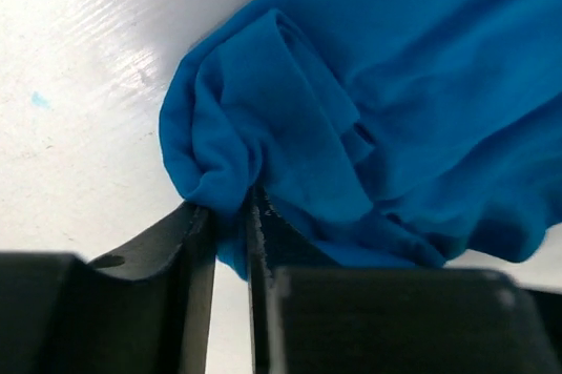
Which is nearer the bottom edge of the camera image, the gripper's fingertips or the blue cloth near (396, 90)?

the gripper's fingertips

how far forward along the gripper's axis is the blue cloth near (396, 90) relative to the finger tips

2.7cm

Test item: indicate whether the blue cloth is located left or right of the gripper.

right

